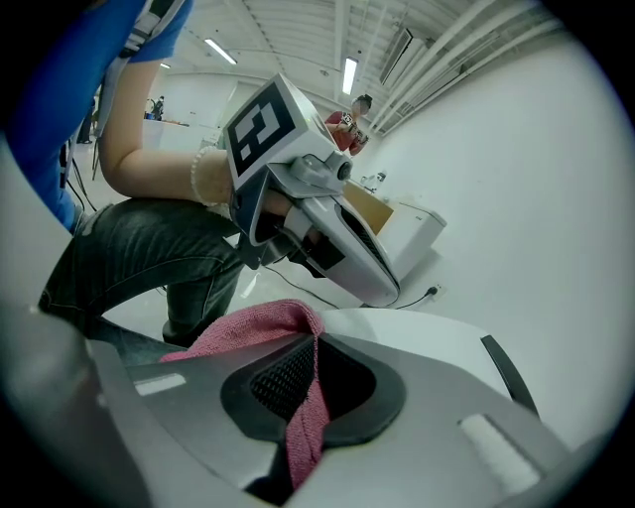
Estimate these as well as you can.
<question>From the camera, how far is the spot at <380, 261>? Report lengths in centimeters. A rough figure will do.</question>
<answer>About 12 cm.</answer>
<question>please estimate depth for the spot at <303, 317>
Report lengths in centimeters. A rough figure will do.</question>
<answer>About 11 cm.</answer>
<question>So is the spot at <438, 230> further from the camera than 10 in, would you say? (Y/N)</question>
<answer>Y.</answer>
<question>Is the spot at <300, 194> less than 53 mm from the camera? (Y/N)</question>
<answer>N.</answer>
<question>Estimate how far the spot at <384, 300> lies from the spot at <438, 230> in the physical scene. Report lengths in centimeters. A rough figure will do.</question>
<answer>About 74 cm.</answer>
